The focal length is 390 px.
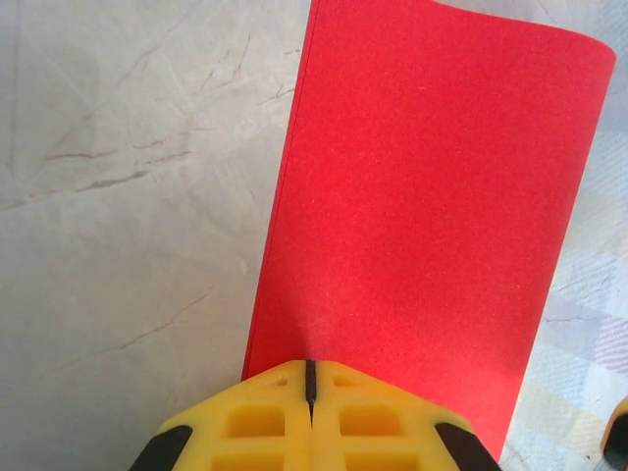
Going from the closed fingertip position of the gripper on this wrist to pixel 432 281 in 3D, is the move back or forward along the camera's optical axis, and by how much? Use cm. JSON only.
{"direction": "forward", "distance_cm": 2.2}

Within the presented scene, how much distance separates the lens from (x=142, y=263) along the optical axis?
0.064 meters

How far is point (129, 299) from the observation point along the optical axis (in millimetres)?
64

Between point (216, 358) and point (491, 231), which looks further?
point (491, 231)

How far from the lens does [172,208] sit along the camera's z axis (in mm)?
65

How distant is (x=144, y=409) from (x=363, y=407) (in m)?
0.040

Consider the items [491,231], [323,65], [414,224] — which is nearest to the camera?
[323,65]

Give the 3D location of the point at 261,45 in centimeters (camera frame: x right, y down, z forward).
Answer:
(-0.8, -3.4, 6.8)

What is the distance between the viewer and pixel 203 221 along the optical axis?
0.227 feet

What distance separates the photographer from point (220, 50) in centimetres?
6.4

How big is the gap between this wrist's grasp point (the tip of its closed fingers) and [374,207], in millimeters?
45

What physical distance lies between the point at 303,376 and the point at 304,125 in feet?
0.168

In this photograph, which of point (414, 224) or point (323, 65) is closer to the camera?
point (323, 65)

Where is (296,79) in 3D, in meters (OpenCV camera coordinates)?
(-0.002, -0.030, 0.074)

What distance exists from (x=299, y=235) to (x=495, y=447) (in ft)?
0.513

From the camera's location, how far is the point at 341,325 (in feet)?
0.315

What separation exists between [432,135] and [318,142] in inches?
1.42

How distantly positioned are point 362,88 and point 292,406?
66 mm

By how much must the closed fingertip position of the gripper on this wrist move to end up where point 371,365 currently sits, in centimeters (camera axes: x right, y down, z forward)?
(1.7, 0.0, 1.4)

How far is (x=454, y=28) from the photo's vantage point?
96mm

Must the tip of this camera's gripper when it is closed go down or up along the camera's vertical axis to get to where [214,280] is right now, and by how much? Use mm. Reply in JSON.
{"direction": "up", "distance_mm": 27}

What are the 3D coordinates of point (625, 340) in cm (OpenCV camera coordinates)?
(28.7, 9.4, 34.5)

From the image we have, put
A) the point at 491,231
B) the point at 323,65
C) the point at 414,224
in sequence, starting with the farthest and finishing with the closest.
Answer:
1. the point at 491,231
2. the point at 414,224
3. the point at 323,65

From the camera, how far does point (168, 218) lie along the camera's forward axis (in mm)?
65

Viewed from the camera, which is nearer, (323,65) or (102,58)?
(102,58)

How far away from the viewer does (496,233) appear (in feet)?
0.425
